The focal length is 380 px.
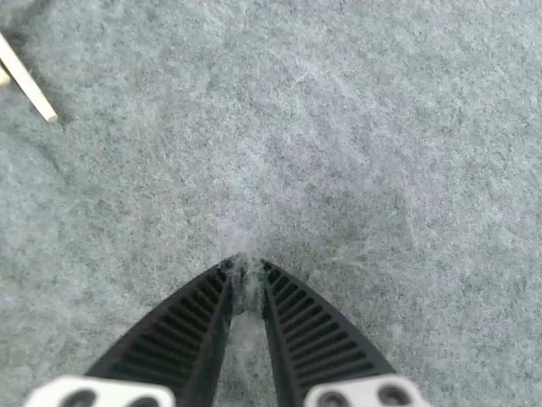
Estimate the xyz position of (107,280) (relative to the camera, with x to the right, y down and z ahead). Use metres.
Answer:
(-0.064, 0.028, 0.144)

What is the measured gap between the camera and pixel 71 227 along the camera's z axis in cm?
14.4

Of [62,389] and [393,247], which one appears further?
[393,247]

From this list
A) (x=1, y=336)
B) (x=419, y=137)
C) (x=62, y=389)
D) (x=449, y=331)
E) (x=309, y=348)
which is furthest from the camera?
(x=419, y=137)

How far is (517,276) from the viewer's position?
21.2 cm

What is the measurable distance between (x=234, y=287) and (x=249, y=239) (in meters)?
0.04

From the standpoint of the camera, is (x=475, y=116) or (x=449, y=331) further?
(x=475, y=116)

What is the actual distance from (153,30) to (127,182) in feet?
0.25

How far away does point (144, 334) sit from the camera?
90 mm

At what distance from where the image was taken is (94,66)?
0.540 feet

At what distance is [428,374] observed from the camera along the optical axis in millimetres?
177

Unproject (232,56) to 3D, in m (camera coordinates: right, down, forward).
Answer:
(-0.023, -0.073, 0.190)

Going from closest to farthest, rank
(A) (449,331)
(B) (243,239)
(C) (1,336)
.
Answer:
(C) (1,336), (B) (243,239), (A) (449,331)

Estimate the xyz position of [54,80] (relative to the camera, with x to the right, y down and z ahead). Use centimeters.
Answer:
(-9.2, -5.1, 15.7)

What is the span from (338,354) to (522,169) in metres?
0.21

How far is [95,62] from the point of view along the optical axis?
6.51 inches

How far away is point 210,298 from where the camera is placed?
118mm

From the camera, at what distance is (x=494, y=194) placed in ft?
0.74

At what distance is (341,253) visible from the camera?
0.589 feet

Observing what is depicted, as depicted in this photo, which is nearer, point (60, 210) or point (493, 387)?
point (60, 210)

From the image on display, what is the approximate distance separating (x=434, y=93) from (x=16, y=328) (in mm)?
236

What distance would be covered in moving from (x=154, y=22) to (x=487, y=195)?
0.659 feet

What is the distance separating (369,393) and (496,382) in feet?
0.51
